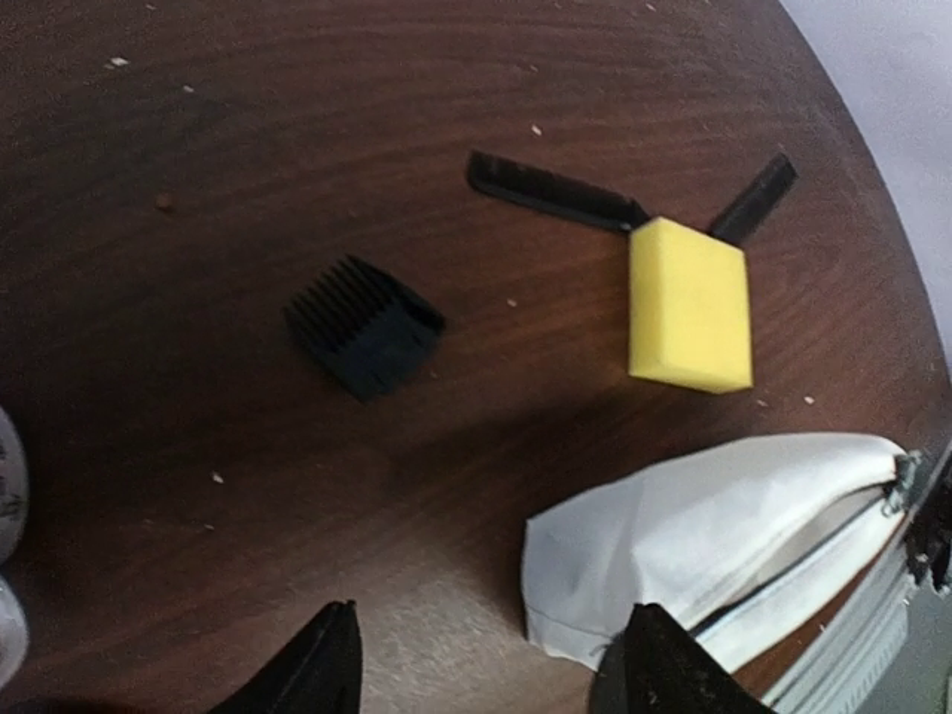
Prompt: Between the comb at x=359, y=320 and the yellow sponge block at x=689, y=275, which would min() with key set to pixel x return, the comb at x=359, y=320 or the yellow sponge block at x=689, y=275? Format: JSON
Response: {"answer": "the comb"}

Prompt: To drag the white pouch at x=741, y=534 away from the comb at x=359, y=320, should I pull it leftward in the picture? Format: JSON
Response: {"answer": "no"}

